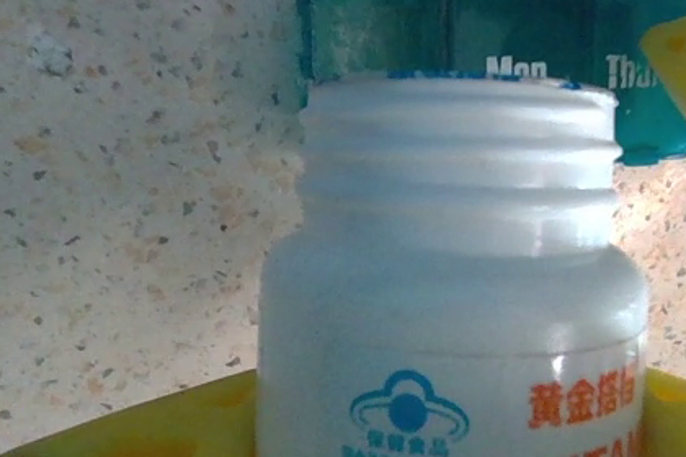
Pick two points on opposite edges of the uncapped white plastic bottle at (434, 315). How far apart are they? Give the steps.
Physical size ≈ 4.0 cm
Edges: (260, 313), (647, 319)
Apparent size = √((647 − 260)² + (319 − 313)²) = 387 px
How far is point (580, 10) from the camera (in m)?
0.13
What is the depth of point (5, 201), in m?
0.13
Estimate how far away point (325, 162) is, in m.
0.06
